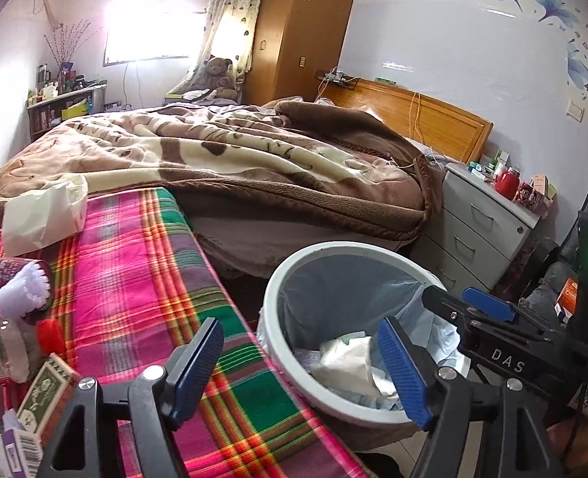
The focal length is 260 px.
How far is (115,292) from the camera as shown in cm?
20.6

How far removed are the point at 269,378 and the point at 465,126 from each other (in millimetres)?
1356

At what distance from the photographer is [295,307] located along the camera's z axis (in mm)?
323

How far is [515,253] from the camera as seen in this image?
608 mm

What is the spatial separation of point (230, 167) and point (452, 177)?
0.741 metres

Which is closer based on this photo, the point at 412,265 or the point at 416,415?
the point at 416,415

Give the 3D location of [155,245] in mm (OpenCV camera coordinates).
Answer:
(-164, 5, 270)

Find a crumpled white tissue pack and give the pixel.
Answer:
(42,217)

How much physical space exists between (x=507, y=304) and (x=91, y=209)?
52.1cm

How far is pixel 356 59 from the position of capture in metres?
1.634

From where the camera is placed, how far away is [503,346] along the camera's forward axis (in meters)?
0.089

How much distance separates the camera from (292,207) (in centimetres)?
53.4

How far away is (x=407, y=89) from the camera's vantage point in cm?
132.6

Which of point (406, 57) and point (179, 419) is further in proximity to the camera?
point (406, 57)

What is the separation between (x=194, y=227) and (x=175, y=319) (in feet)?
0.964

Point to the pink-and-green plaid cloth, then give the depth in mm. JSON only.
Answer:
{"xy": [145, 283], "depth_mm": 224}

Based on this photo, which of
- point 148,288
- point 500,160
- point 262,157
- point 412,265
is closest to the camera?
point 148,288

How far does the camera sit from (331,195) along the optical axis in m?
0.597

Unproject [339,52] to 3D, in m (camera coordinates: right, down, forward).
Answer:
(0.376, -1.608, 1.750)
